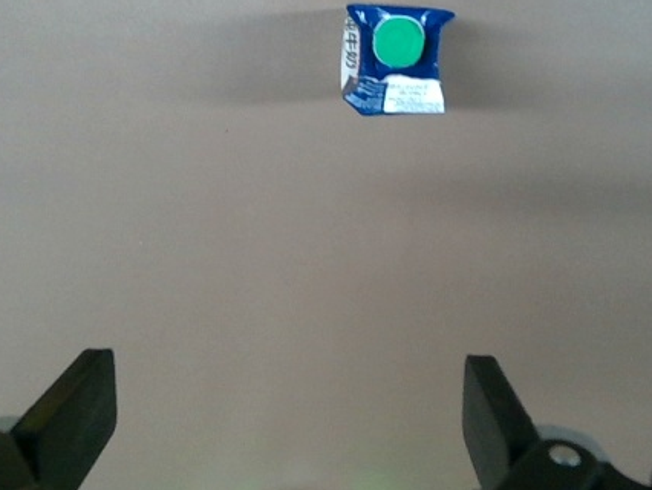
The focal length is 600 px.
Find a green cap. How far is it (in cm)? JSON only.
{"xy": [400, 34], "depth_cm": 37.9}
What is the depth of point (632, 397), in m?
0.653
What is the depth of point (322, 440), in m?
0.679
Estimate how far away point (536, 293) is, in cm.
62.8
